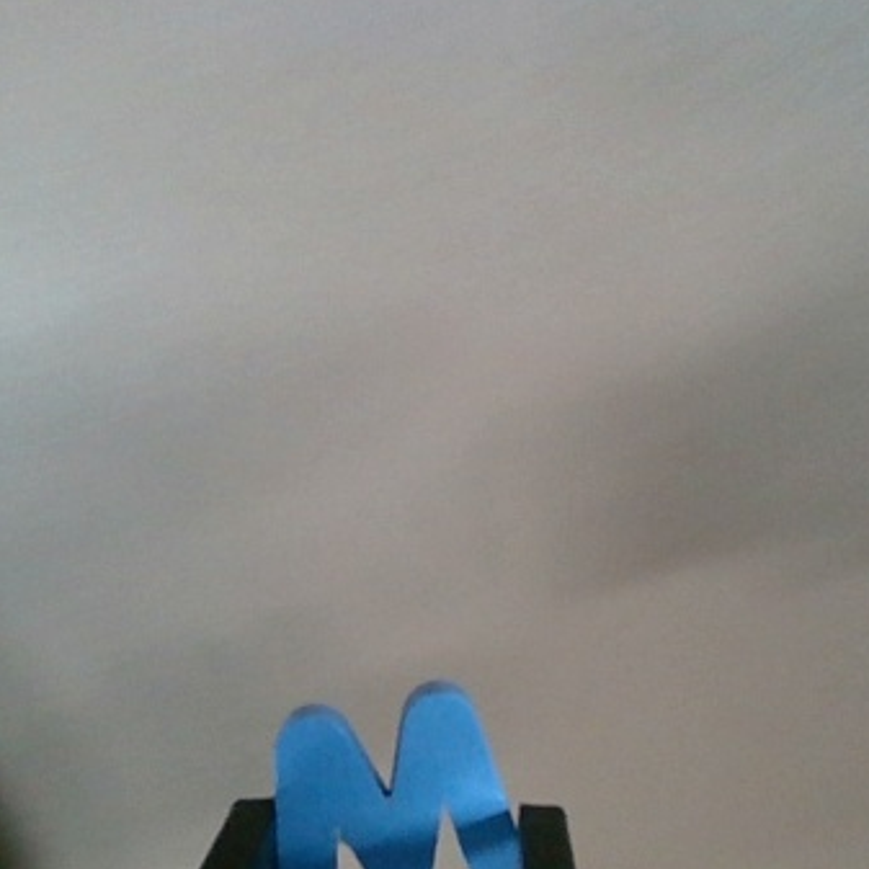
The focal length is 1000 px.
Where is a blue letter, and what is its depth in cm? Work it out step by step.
Pixel: (333, 798)
Endpoints: (278, 817), (498, 773)
Size in pixels = sqrt((498 - 278)**2 + (817 - 773)**2) = 224 px
Physical size ~ 3.3 cm
Depth = focal length * physical size / size in pixels = 1000 * 3.3 / 224 = 14.7 cm
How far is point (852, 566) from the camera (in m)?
0.24
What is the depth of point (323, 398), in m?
0.23
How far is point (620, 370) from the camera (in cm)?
22.7
